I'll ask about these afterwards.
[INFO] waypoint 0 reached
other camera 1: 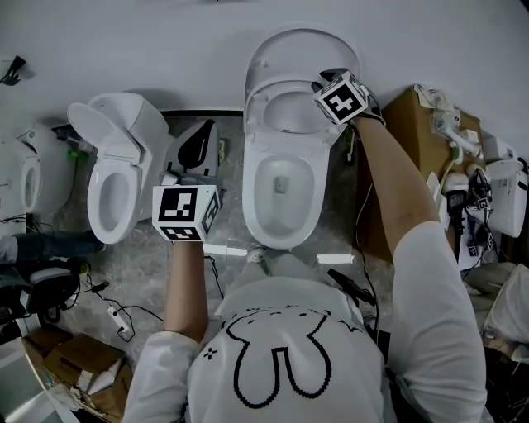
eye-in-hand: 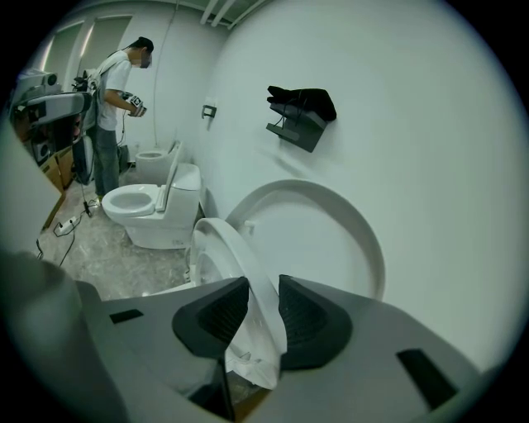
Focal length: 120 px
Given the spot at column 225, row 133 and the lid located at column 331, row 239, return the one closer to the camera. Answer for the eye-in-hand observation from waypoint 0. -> the lid located at column 331, row 239
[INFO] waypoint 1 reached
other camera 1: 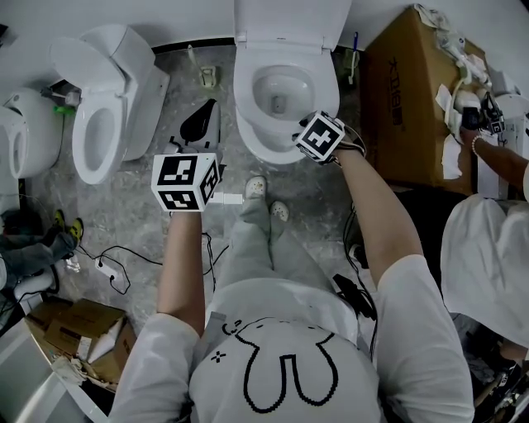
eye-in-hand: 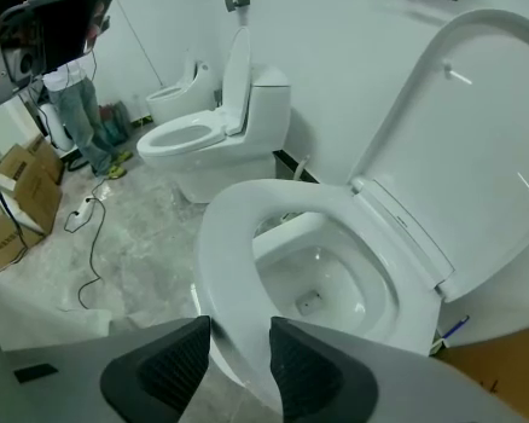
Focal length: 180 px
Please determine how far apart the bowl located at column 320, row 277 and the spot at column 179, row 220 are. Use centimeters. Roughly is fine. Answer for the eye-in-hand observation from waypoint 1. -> about 79 cm
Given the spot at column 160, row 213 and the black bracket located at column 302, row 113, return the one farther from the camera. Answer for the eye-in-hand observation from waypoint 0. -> the spot at column 160, row 213
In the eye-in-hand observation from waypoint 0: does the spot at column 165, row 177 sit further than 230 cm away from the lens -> no
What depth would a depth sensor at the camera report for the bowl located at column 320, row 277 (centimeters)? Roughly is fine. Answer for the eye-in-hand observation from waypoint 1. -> about 56 cm
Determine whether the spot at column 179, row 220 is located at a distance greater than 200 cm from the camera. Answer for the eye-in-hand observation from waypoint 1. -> no
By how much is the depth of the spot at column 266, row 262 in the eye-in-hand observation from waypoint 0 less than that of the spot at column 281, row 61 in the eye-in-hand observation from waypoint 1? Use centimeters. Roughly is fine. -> 62 cm
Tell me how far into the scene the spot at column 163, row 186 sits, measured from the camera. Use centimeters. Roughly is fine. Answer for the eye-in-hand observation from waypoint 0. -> about 82 cm
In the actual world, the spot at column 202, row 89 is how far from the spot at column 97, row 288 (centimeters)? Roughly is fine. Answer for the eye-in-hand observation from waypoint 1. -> about 161 cm
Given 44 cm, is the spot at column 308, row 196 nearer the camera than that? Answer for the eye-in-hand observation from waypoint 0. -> yes
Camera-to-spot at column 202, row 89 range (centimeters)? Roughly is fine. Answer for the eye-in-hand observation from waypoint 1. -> about 132 cm
